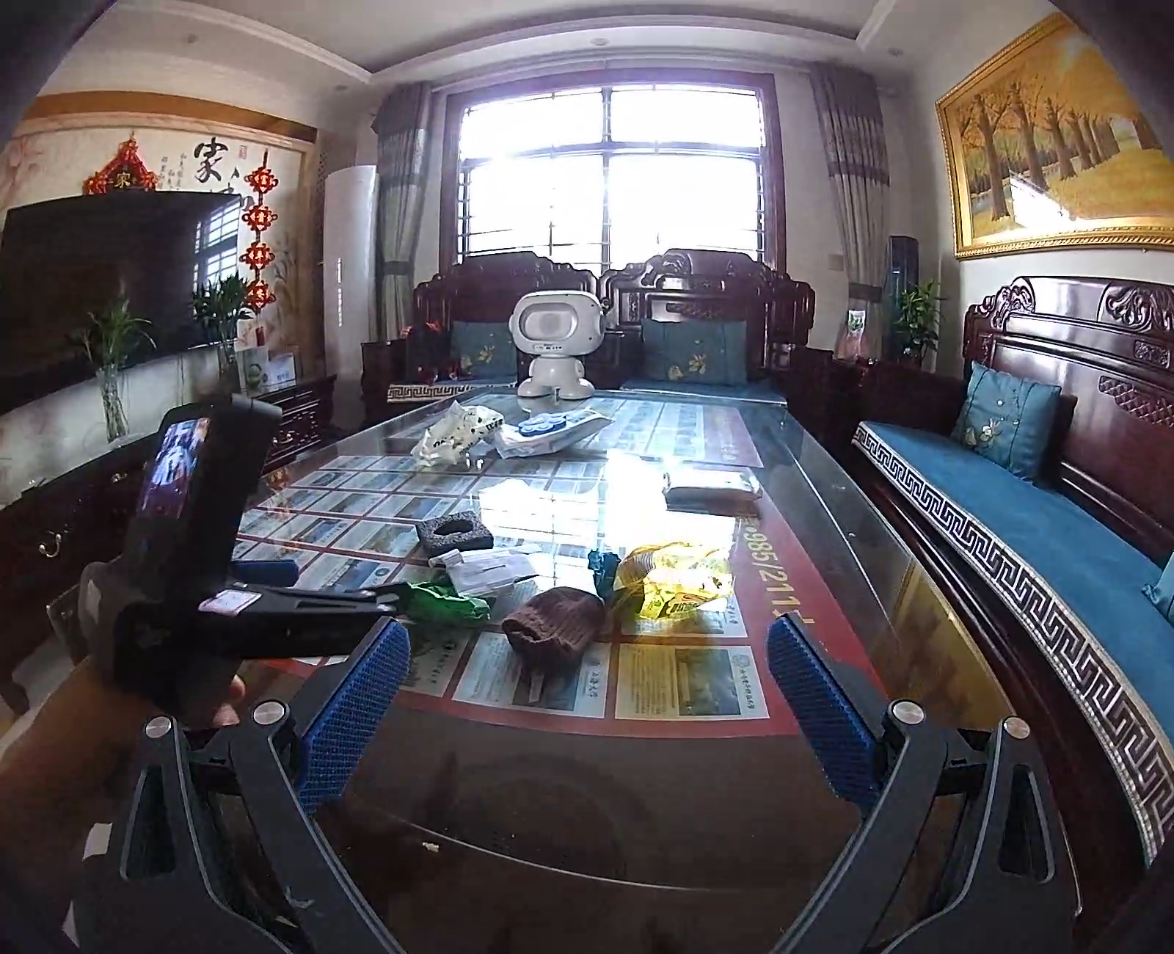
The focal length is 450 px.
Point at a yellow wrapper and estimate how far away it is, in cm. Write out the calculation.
Location: (674, 577)
Opposite edges: (669, 544), (677, 616)
Size in the image = √((677 - 669)² + (616 - 544)²) = 72 px
Physical size ≈ 5.7 cm
Distance = focal length × physical size / size in the image = 450 × 5.7 / 72 = 35.6 cm
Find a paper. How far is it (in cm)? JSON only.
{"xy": [670, 684], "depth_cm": 27.7}
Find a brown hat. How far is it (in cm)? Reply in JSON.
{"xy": [552, 637], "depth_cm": 30.8}
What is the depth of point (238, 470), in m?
0.13
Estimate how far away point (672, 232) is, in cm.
218.2
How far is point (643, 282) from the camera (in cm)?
216.1
